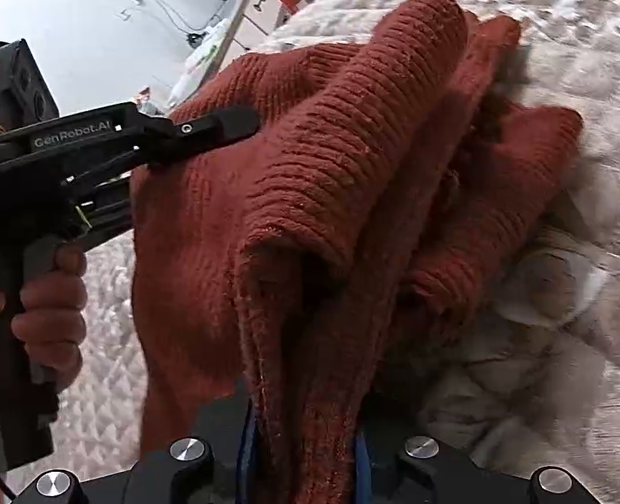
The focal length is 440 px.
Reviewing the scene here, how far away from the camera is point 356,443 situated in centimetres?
8.5

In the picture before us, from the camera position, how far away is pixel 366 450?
8.0 cm

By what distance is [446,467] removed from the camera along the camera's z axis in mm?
71

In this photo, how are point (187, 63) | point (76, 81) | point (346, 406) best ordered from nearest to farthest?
point (346, 406) → point (76, 81) → point (187, 63)

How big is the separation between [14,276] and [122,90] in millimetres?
2140

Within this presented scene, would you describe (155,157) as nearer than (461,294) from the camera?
No

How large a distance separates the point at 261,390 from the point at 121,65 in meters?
2.361

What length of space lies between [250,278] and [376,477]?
4.6cm

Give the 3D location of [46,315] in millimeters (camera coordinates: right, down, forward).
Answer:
(-117, 28, 171)

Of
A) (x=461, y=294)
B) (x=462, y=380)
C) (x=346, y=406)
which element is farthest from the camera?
(x=462, y=380)

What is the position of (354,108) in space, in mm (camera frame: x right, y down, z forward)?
(10, -32, 95)

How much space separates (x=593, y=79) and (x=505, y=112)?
50 mm

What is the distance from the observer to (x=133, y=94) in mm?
2014

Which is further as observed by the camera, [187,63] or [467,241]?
[187,63]

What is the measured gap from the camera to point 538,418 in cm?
11.8

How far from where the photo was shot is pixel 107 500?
6.6 centimetres

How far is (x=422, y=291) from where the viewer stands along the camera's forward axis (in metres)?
0.112

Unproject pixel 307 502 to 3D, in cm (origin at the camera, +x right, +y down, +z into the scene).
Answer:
(0.0, 5.2, 8.2)

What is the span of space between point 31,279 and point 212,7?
10.199ft

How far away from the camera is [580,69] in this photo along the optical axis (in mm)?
163

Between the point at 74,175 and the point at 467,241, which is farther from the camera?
the point at 74,175

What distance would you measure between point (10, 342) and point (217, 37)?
2369 millimetres

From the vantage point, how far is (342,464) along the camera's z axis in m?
0.084
